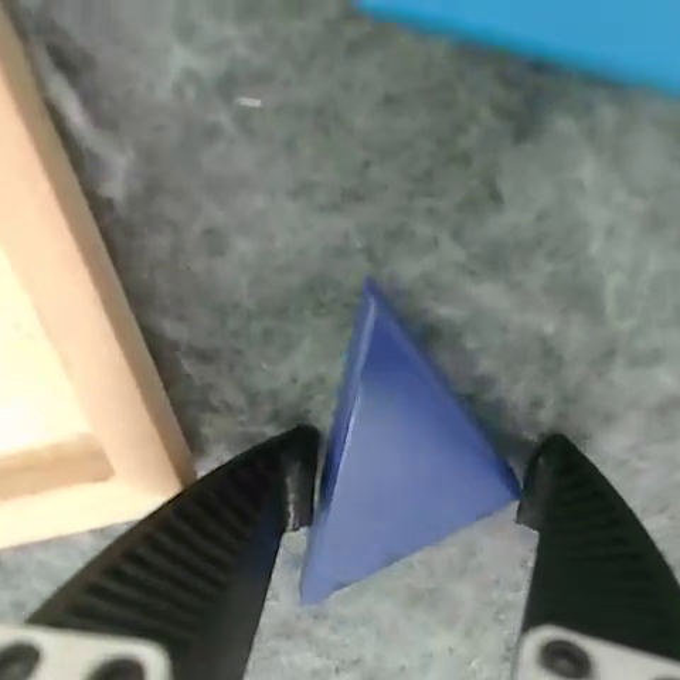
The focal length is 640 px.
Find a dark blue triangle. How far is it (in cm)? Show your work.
Location: (400, 454)
Endpoints: (329, 440), (519, 484)
Span in the image = sqrt((519 - 329)**2 + (484 - 440)**2) = 195 px
True span ~ 3.5 cm
Distance = focal length * true span / span in the image = 640 * 3.5 / 195 = 11.5 cm
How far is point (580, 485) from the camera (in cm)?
10.2
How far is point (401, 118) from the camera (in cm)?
8.7
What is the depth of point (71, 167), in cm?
8.5
